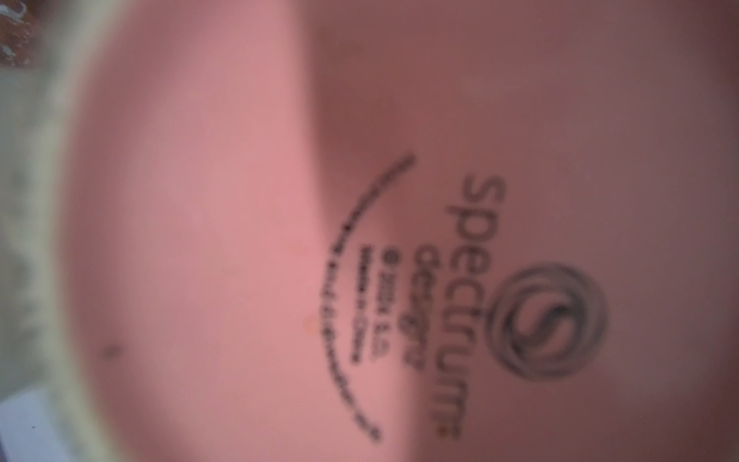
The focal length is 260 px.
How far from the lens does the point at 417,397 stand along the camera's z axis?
47 mm

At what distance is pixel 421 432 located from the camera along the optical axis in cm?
6.5

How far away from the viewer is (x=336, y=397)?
0.163 ft
